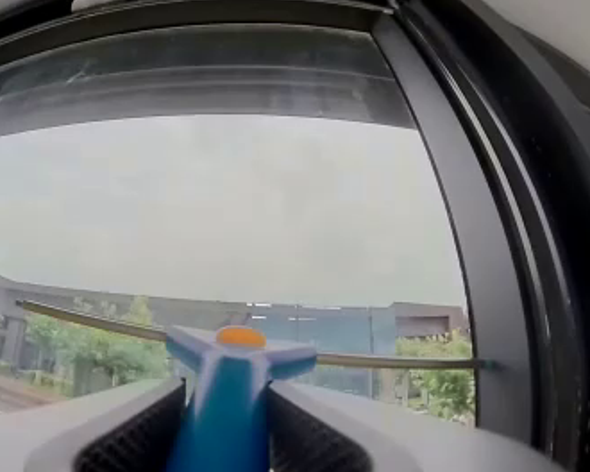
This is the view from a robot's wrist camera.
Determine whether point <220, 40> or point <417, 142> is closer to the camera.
Point <417, 142>.

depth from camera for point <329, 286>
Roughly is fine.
Roughly 22 centimetres.

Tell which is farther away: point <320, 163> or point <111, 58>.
Point <111, 58>.

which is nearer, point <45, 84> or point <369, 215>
Point <369, 215>.

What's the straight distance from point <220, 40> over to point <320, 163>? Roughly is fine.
Roughly 26 centimetres.

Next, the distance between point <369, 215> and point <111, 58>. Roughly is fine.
Roughly 43 centimetres.

